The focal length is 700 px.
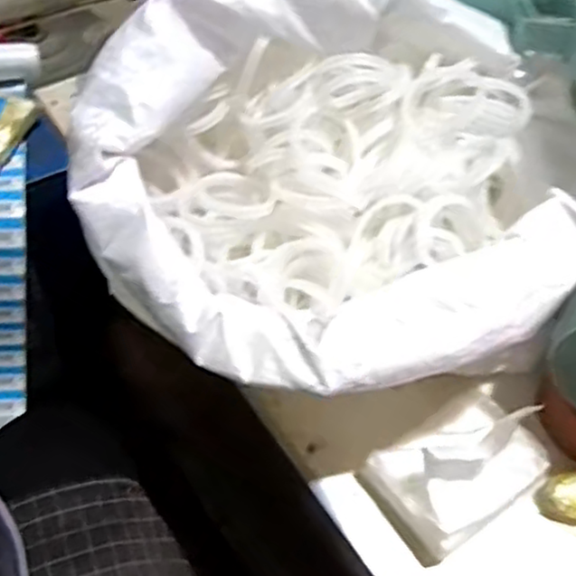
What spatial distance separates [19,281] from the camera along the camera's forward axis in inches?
25.20

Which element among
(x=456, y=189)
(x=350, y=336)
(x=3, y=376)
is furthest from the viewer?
(x=3, y=376)

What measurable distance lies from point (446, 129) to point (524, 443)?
0.841 feet

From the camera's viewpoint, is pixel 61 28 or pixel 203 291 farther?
pixel 61 28

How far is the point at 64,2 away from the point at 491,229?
51.2 centimetres

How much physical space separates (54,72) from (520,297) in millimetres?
580

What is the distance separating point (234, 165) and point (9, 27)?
32.7cm

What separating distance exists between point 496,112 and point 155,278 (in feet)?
0.937

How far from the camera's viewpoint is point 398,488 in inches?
21.63

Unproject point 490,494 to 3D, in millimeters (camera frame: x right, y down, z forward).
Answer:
(151, 155, 546)

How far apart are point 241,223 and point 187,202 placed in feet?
0.157

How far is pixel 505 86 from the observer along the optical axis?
0.560 meters

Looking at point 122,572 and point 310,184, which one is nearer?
point 122,572

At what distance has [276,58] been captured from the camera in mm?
572

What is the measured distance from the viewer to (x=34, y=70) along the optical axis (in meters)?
0.695

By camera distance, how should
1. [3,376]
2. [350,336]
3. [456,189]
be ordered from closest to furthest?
[350,336] → [456,189] → [3,376]

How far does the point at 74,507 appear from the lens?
1.611 feet

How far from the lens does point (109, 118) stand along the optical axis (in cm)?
46.9

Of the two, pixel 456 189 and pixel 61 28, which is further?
pixel 61 28

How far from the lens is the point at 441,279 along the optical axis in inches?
18.70

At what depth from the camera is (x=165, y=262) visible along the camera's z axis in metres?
0.461

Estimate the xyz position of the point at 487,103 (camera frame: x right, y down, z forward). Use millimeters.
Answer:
(146, -137, 526)

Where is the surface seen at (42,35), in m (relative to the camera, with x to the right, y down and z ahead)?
(-0.266, -0.274, 0.730)
